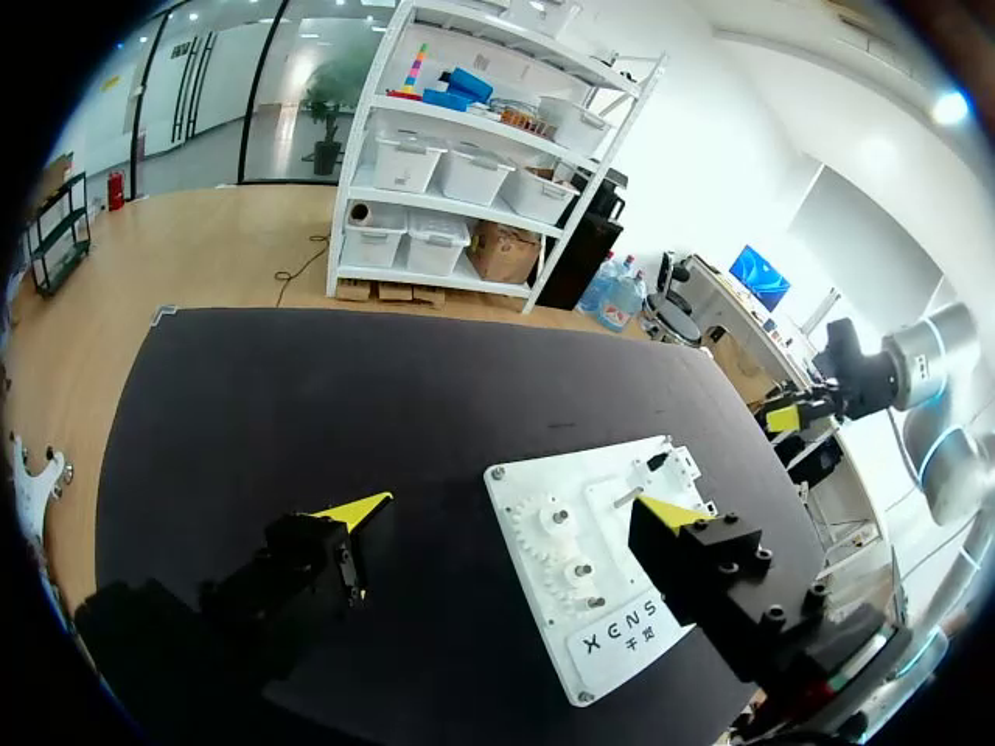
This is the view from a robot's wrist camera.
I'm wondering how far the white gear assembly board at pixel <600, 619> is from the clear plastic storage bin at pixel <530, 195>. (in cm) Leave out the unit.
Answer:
151.2
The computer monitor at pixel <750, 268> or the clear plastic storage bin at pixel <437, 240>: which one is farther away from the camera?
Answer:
computer monitor
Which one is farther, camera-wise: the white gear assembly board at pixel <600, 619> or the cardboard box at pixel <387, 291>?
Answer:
cardboard box
